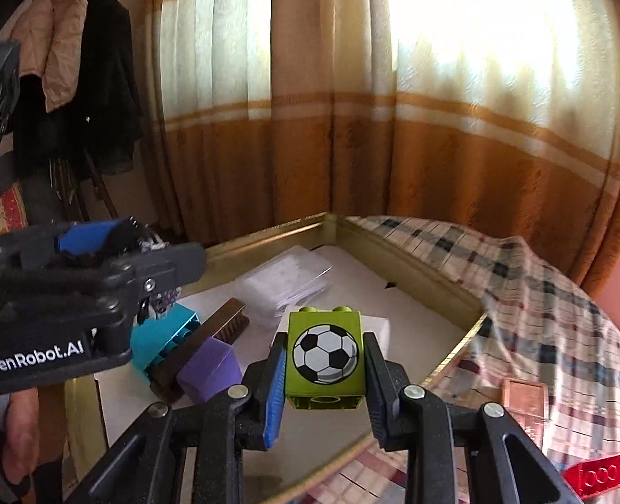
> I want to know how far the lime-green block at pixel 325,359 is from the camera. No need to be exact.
10 cm
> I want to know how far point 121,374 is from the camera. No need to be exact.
16 cm
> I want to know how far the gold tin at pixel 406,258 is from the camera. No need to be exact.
23 cm
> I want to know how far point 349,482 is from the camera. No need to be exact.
12 cm
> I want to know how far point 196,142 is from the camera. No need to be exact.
107 cm
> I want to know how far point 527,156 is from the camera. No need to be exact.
39 cm
